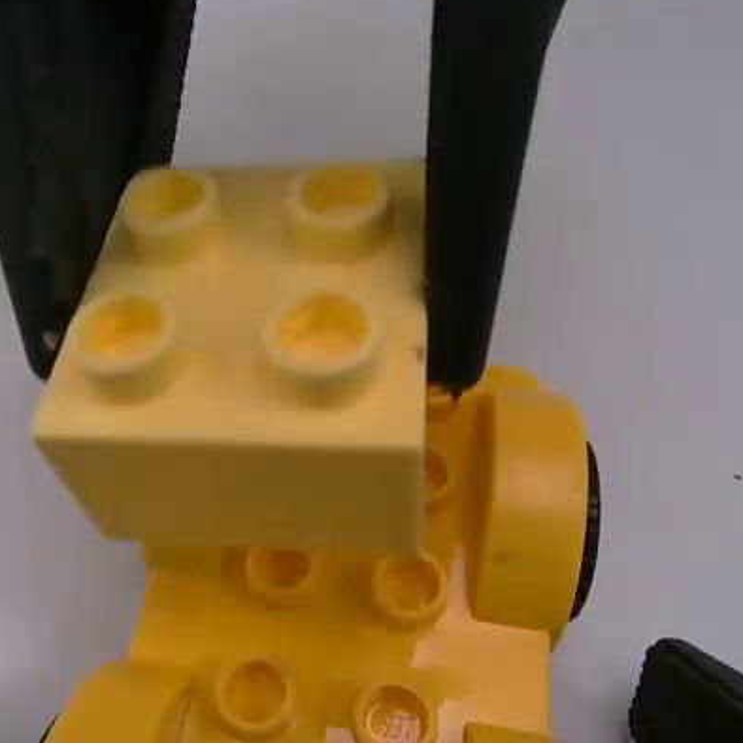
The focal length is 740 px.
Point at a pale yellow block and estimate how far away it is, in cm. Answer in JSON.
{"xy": [229, 495], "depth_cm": 6.5}
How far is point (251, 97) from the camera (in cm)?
19.6
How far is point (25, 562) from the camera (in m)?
0.122
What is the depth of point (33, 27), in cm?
6.0
